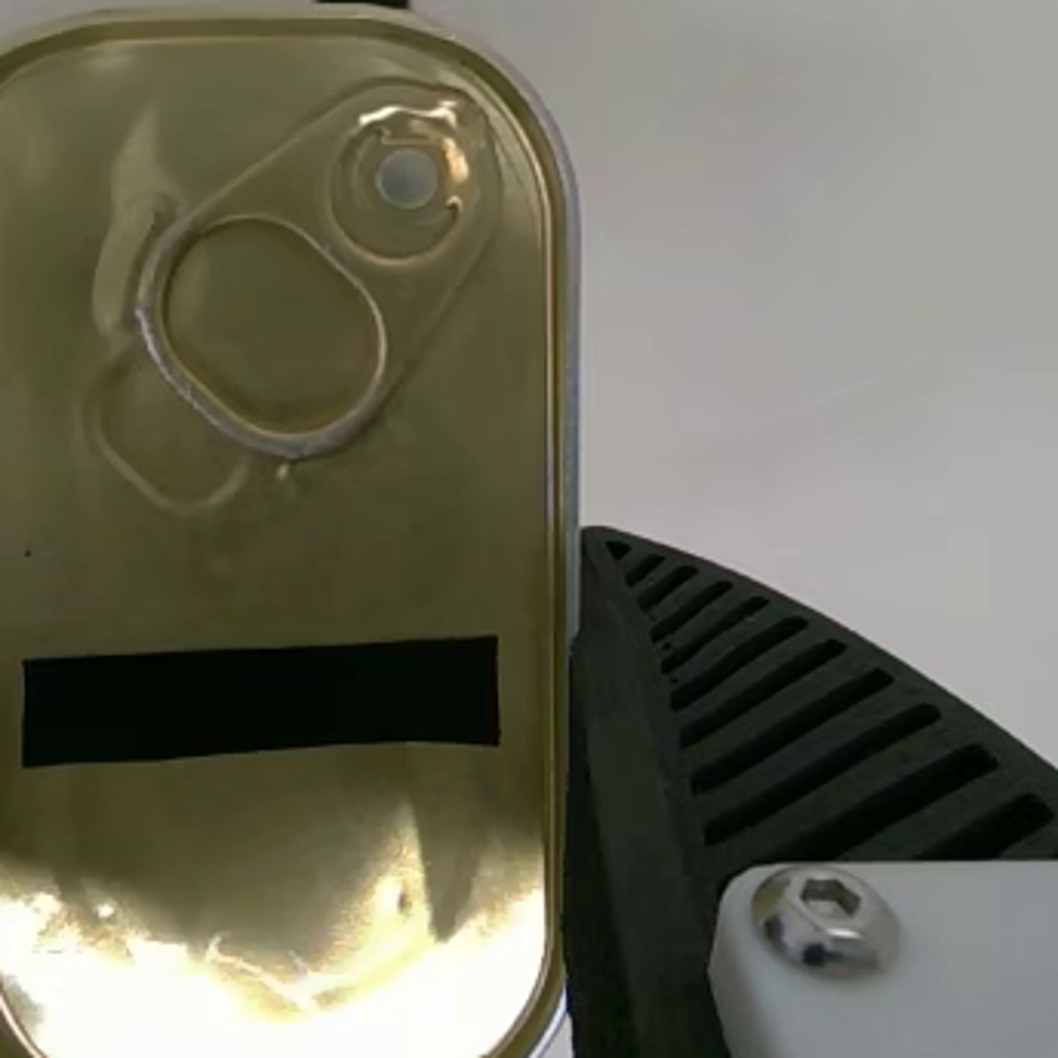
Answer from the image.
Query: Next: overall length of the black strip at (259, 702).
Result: 1.6in.
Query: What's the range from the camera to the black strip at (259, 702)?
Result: 4.1in or so.
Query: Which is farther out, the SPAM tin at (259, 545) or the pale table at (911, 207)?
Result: Looks like the pale table.
